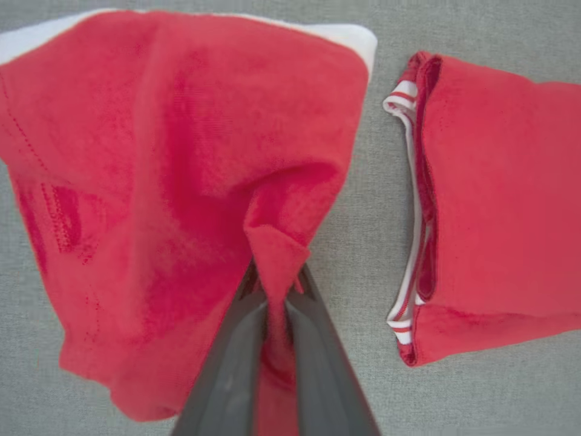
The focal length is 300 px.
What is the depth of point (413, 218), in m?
0.193
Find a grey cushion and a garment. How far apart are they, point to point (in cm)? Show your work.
Grey cushion: at (566, 383), depth ≈ 20.4 cm
Garment: at (534, 265), depth ≈ 16.6 cm
Offset in the image plane ≈ 11.0 cm
Depth offset = 20.4 − 16.6 = 3.8 cm
Distance = √(offset in the image plane² + depth offset²) = √(11.0² + 3.8²) = 11.6 cm
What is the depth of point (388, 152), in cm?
19.2
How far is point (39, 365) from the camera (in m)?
0.184
